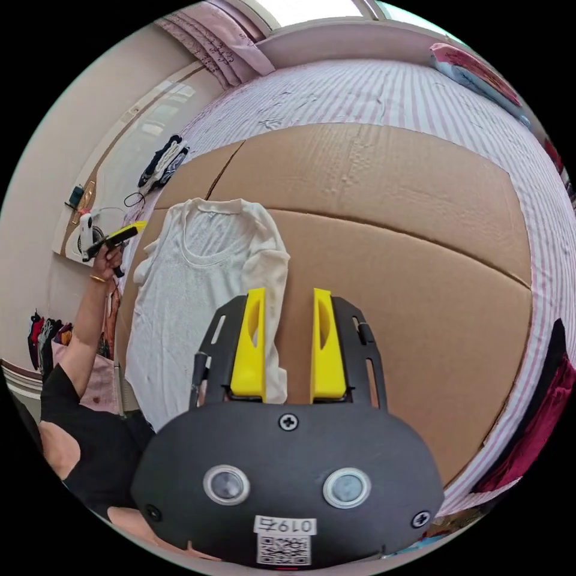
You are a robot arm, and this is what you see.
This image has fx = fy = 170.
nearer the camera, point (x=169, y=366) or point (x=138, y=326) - point (x=169, y=366)
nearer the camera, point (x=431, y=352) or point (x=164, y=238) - point (x=431, y=352)
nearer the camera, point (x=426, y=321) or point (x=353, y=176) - point (x=426, y=321)
